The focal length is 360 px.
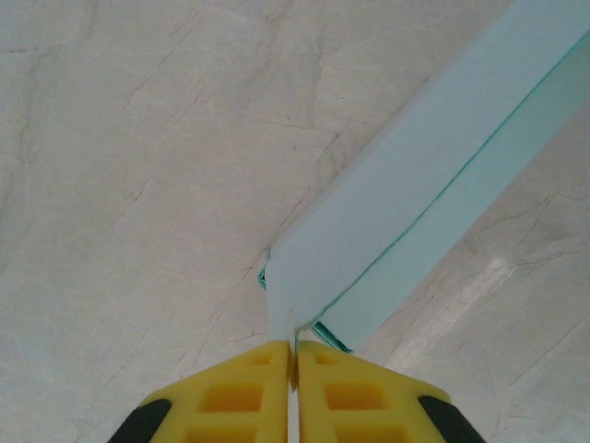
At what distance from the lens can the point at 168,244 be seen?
218 millimetres

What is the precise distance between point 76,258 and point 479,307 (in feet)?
0.813

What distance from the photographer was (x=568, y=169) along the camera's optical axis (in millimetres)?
227

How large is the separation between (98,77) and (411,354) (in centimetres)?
25.6

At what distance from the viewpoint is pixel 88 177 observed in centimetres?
21.7

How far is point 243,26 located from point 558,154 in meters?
0.214

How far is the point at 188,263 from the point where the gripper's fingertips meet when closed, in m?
0.140

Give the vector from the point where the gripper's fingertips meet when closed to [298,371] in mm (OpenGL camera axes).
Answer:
(1, 3, 14)

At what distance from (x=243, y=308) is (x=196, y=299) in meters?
0.029

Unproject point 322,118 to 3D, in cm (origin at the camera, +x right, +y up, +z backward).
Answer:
(2.0, 6.4, -22.3)

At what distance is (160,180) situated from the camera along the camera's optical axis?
21.9 cm

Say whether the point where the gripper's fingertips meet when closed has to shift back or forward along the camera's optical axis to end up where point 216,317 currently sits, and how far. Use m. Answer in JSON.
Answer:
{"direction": "forward", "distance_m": 0.124}

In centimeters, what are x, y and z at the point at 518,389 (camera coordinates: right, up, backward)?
(14.1, -10.2, -22.1)

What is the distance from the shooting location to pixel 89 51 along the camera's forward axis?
22.0cm

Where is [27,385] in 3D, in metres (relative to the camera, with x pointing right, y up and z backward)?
(-0.156, -0.096, -0.213)

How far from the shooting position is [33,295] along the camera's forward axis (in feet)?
0.703

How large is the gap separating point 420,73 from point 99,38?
201 mm

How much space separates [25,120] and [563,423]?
1.240 feet

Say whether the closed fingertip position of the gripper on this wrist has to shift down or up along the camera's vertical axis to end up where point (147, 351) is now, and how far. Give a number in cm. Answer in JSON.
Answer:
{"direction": "down", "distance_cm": 4.2}

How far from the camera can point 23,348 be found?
0.699ft

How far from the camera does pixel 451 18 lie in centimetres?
22.7

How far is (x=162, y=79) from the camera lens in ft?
0.724
